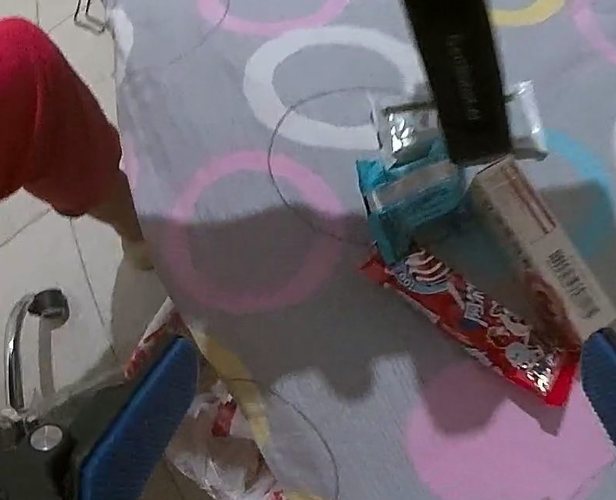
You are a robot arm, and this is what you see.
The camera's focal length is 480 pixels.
How far into the scene is the surface at x=584, y=305, counting from the camera?
19.7 cm

How far into the scene is the surface at x=451, y=365, counting from the camera?
23.1 cm

How far into the scene is the surface at x=171, y=159, counting from the camera?
30.1 cm

How far into the scene is the surface at x=540, y=162, counting from the camera?
25.3 cm

How far into the scene is the surface at x=370, y=135, counting from the camera?
27.3 cm

How far into the scene is the surface at x=262, y=75, counting from the camera?
29.6 cm

